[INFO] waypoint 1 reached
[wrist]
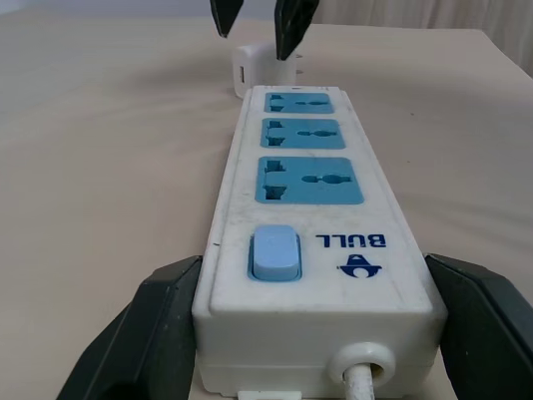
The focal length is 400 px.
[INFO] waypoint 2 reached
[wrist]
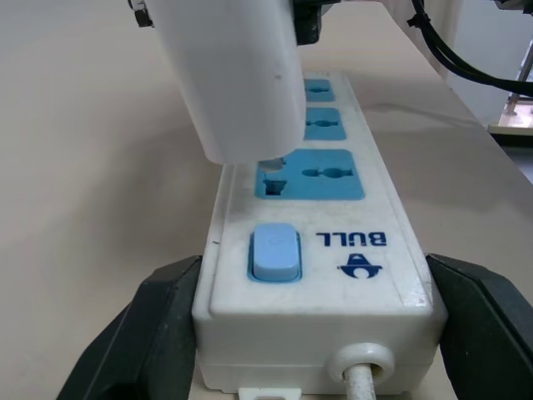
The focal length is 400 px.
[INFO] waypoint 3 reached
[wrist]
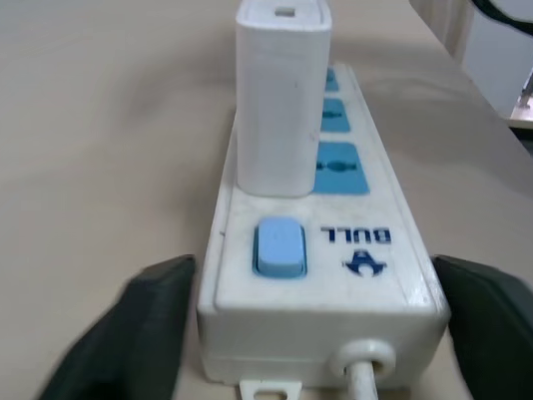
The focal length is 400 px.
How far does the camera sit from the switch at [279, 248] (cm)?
around 9.6 cm
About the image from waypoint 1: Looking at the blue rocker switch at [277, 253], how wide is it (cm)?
around 1.2 cm
